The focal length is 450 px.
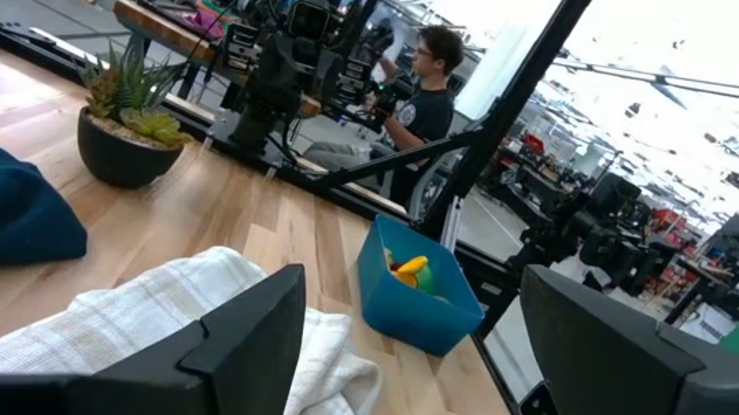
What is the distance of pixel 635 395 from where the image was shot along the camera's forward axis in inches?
2.60

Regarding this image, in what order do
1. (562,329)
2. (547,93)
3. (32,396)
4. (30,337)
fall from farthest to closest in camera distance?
(547,93)
(30,337)
(562,329)
(32,396)

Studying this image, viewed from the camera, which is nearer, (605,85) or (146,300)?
(146,300)

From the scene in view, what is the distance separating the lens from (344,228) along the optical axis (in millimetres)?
709

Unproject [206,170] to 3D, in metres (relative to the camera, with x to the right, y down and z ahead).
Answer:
(-0.228, -0.052, 0.629)

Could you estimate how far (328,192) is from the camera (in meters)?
0.778

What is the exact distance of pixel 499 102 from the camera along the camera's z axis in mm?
753

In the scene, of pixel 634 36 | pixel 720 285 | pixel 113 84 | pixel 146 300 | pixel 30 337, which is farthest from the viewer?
pixel 634 36

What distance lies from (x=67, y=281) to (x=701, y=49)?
15.414 feet

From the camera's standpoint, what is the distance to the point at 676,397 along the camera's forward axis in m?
0.058

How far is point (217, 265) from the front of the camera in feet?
1.247

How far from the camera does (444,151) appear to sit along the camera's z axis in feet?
2.534

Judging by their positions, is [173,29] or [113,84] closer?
[113,84]

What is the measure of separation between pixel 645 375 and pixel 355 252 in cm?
58.3

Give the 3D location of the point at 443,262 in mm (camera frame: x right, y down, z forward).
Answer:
(107, 79, 638)

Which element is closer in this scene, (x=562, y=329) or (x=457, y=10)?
(x=562, y=329)

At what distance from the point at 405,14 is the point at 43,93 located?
155.39 inches

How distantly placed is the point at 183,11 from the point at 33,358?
2140 millimetres

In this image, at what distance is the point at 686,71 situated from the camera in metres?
3.780

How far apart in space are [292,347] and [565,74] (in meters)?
4.889

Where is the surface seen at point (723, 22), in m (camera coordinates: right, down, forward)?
(2.768, -1.448, 3.367)

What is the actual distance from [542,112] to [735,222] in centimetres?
188.6

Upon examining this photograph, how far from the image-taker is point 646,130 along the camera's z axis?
400.1 cm
